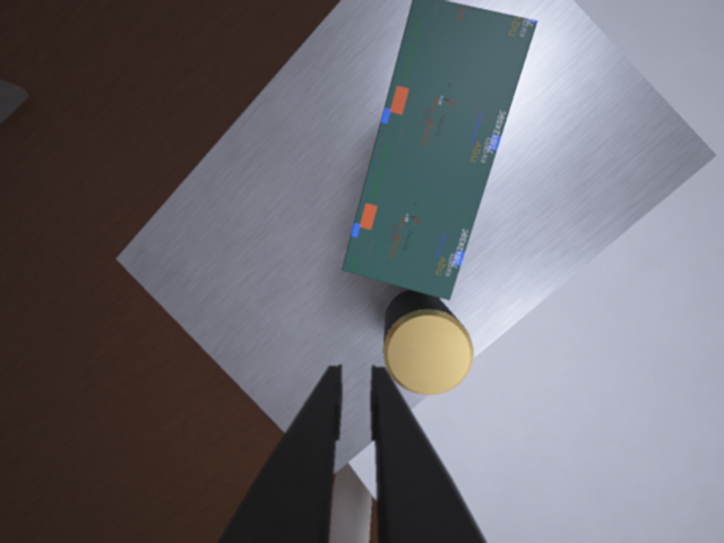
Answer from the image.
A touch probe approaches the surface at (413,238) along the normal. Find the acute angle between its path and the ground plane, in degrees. About 90°
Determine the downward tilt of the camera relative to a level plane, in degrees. About 82°
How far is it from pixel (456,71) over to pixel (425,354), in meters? About 0.21 metres
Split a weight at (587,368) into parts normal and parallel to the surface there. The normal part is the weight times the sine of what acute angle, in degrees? About 90°
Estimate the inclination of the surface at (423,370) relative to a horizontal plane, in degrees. About 0°
